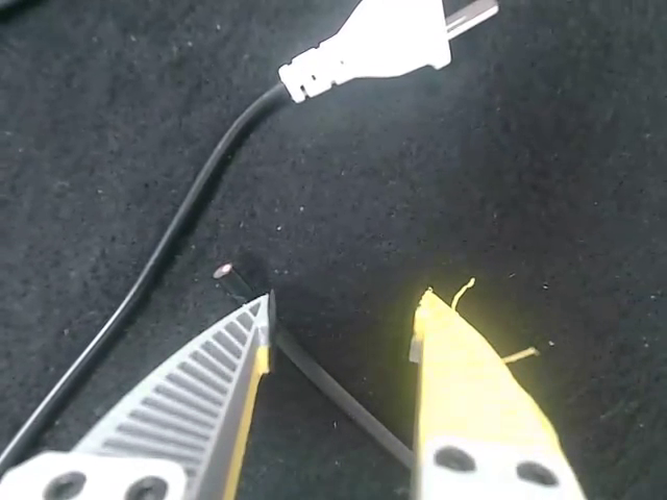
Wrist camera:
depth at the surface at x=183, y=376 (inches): 3.5
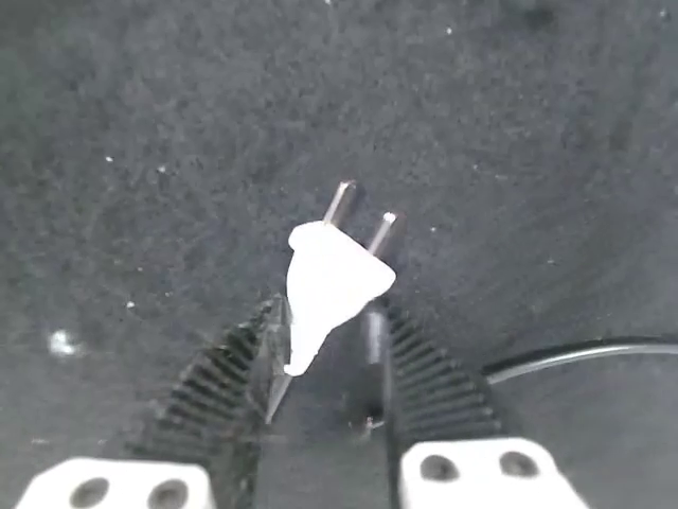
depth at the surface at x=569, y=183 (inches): 4.6
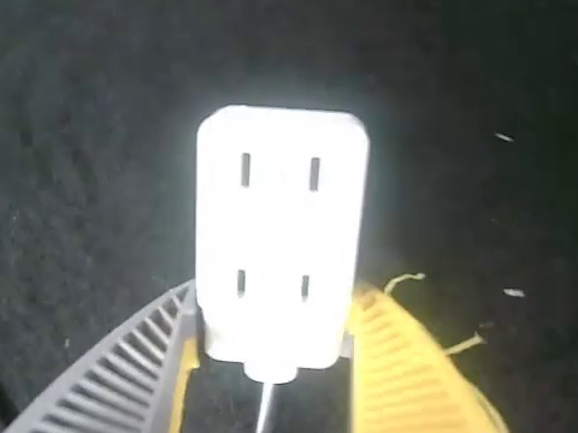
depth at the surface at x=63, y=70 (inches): 4.4
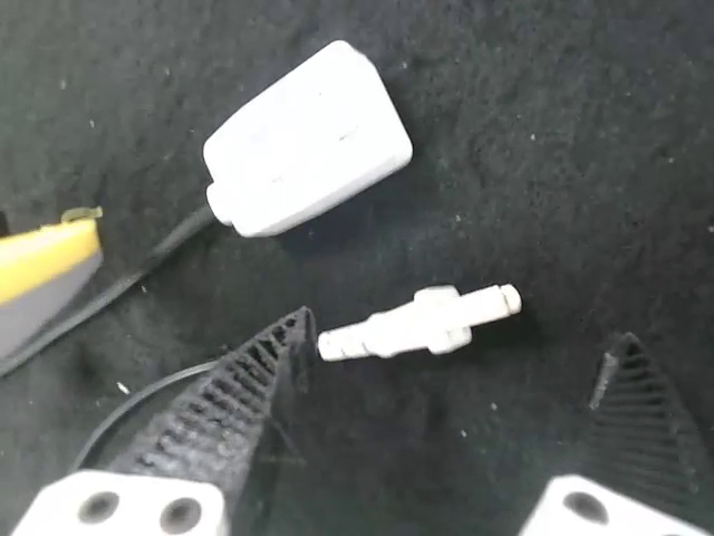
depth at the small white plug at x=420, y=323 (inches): 4.8
